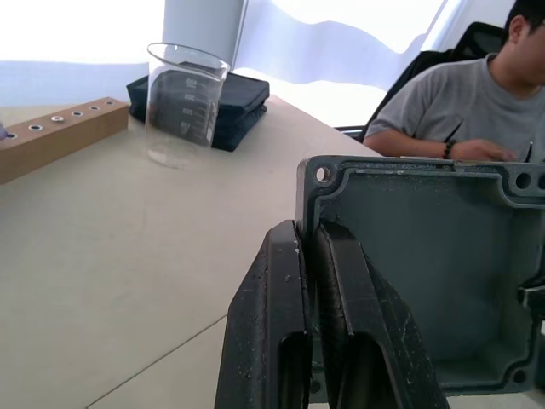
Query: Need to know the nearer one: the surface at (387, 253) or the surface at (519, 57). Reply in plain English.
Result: That would be the surface at (387, 253).
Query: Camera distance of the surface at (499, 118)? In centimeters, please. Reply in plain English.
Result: About 85.6 cm.
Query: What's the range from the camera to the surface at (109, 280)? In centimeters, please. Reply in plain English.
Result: The surface at (109, 280) sits about 26.4 cm away.
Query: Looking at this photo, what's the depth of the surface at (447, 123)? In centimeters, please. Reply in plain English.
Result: The depth is 88.0 cm.
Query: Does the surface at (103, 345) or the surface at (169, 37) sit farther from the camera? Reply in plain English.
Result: The surface at (169, 37) lies farther out.
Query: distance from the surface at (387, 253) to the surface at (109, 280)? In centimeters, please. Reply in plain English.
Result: Close to 23.4 cm.
